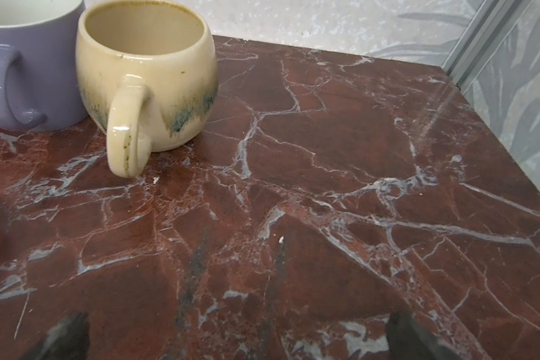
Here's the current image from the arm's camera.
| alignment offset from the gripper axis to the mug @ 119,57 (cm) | 6.6 to the left, 5.6 up |
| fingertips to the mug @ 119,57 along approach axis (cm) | 12.2 |
